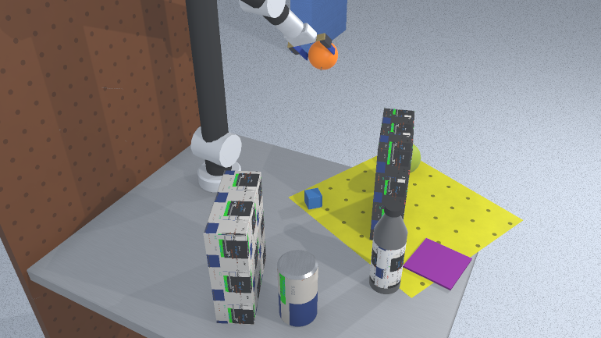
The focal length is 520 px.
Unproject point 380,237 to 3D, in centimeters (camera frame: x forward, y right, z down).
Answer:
(87.5, 13.4, 11.5)

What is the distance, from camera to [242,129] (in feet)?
8.539

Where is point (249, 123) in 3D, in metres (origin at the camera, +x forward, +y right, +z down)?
(2.653, -0.259, -0.230)

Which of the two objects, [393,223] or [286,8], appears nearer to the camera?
[393,223]

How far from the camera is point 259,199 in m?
0.900

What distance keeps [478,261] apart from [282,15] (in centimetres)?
113.1

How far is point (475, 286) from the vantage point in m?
1.745

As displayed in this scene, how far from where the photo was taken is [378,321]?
35.10 inches

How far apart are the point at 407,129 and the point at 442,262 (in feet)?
0.870

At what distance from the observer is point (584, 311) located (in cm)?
165.4

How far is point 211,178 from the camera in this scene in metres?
1.179

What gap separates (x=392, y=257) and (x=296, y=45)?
71.6cm

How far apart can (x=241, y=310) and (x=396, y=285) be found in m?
0.280

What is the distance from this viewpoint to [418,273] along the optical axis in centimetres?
97.6

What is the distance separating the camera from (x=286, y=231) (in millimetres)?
1082

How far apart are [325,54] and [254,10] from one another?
10.41 inches

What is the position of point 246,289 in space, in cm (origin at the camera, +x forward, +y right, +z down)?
(83.9, -8.7, 19.4)

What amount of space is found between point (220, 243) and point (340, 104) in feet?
6.914

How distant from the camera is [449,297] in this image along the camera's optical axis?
0.932 metres
